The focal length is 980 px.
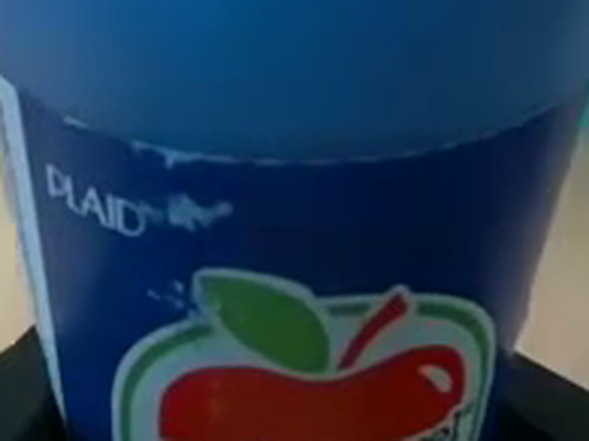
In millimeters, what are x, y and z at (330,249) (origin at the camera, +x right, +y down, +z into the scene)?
(2, 2, 63)

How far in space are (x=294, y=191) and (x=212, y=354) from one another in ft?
0.050

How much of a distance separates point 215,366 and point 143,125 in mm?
20

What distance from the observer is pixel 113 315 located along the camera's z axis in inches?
2.71

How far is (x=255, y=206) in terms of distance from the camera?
6.1 centimetres

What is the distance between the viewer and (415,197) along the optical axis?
0.062m

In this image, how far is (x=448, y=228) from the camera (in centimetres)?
6.5

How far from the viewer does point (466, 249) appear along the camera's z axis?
67mm

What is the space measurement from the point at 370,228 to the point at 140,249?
1.5 cm

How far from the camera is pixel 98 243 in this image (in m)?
0.065

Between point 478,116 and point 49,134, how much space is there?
0.088 ft

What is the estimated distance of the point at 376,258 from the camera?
0.064 metres

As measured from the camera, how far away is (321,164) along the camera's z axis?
5.9cm

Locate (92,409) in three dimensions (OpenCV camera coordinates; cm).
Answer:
(-1.6, 1.5, 7.7)

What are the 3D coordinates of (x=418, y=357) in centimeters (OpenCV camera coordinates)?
(0.9, 1.0, 7.2)

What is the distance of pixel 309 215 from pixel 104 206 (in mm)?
13

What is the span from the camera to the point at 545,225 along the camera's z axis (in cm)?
7.6
